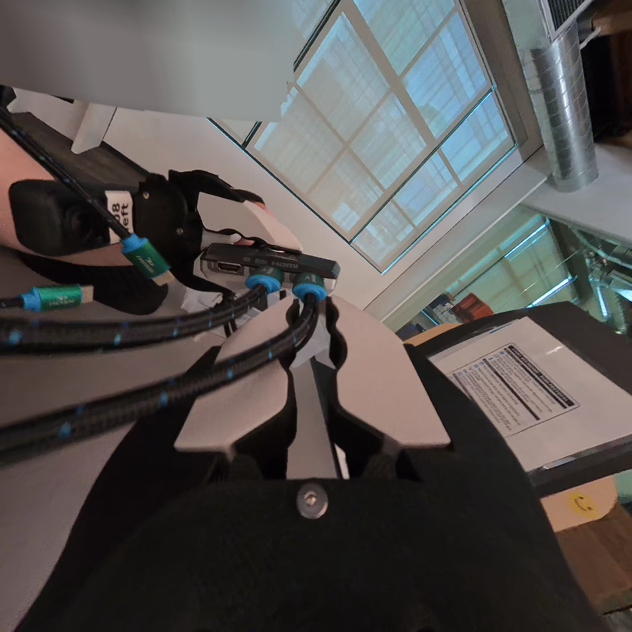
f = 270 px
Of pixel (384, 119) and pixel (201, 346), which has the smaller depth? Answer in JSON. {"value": "pixel (201, 346)"}
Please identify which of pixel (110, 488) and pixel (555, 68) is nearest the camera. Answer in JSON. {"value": "pixel (110, 488)"}
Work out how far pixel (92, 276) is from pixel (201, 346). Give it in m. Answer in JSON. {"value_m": 0.19}
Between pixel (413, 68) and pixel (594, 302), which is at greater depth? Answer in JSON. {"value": "pixel (594, 302)"}
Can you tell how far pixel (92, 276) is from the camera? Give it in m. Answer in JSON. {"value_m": 0.40}
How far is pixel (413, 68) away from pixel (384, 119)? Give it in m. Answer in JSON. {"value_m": 0.43}
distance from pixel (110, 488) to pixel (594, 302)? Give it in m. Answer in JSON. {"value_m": 7.18}
